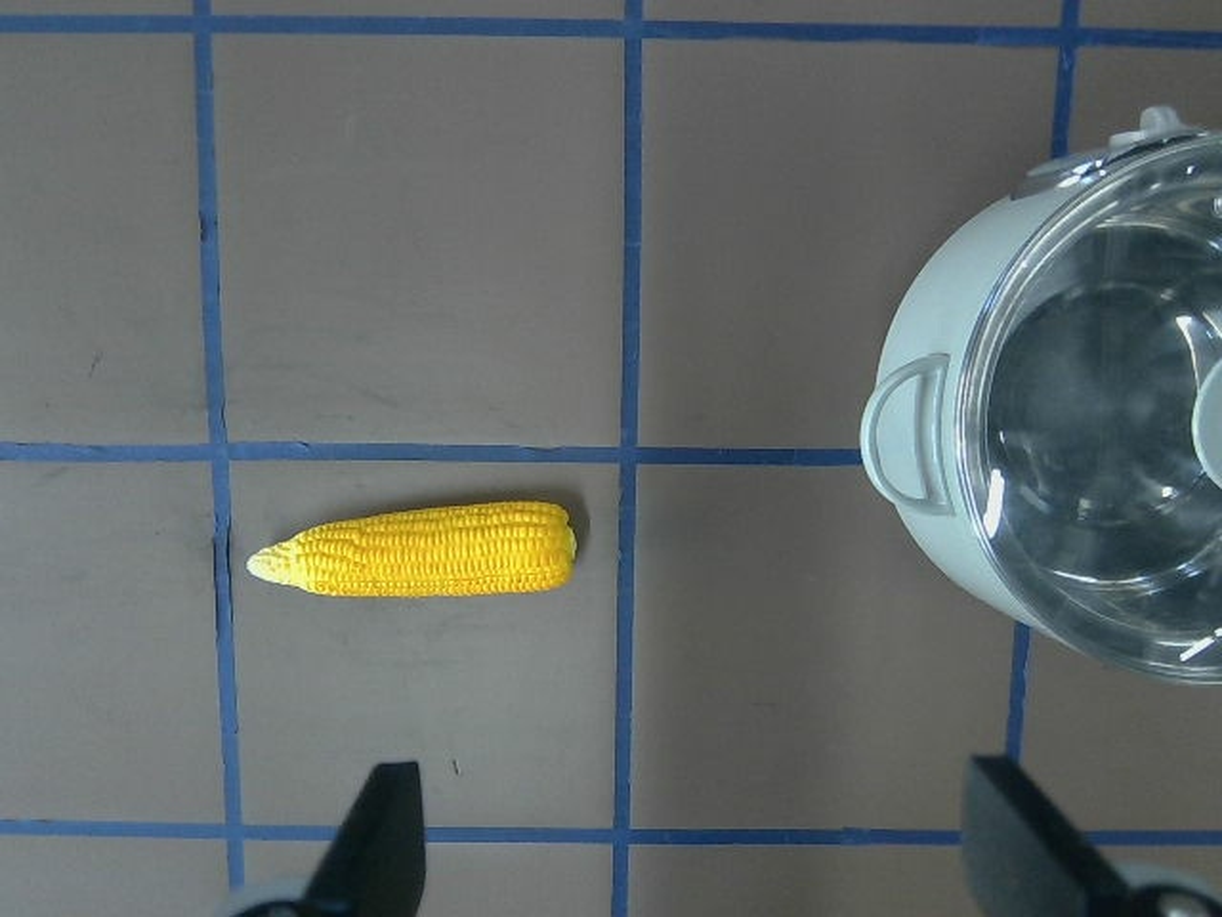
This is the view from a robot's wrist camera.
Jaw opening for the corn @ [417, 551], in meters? That'd be about 0.048 m.
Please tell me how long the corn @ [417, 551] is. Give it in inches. Around 7.4 in, longest side.
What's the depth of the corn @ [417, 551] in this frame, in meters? 0.480 m from the camera.
